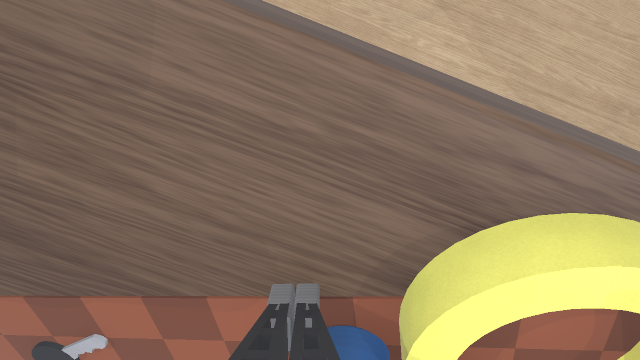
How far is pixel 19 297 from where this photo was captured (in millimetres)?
175

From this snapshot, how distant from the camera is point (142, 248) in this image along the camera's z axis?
0.487 ft

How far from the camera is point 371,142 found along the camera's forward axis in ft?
0.36

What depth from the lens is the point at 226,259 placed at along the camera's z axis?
145mm

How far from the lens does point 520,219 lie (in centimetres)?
11.7

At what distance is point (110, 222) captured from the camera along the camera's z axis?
14.3 cm

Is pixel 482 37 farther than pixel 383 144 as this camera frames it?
Yes

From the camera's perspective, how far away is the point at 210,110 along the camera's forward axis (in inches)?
4.44

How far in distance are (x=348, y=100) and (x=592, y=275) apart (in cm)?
8.2

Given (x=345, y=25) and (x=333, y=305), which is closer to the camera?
(x=333, y=305)

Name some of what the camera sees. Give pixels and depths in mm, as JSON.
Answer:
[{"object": "key", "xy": [68, 351], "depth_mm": 190}]

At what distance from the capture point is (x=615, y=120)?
1.00 meters

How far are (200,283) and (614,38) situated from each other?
1163 mm

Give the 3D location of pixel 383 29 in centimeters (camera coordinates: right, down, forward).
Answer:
(17.1, -40.5, 95.6)

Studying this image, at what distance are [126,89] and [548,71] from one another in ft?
3.65

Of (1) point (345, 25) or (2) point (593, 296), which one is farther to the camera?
(1) point (345, 25)

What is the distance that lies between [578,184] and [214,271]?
0.14 m

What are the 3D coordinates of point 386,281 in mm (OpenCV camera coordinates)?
(26, 40, 140)
